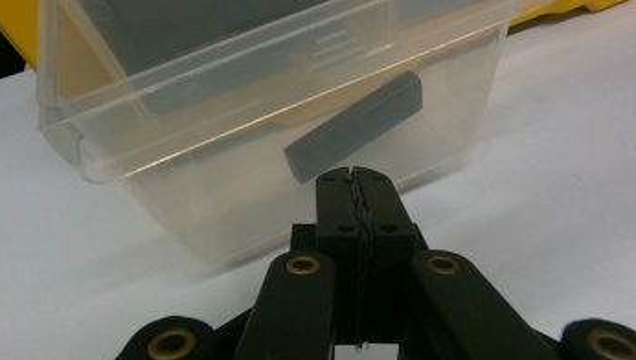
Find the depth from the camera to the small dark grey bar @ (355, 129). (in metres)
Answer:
From the viewpoint of this photo, the small dark grey bar @ (355, 129) is 0.122 metres away.
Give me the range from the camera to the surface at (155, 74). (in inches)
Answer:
The surface at (155, 74) sits 3.2 inches from the camera.
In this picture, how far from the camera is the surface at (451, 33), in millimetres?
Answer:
Relative to the camera, the surface at (451, 33) sits at a depth of 102 millimetres.
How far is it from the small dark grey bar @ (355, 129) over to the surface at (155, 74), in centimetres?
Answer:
Straight-line distance, the small dark grey bar @ (355, 129) to the surface at (155, 74): 6.1 centimetres.
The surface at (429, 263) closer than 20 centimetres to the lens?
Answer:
yes
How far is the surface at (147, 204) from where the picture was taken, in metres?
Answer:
The distance between the lens and the surface at (147, 204) is 0.111 metres.
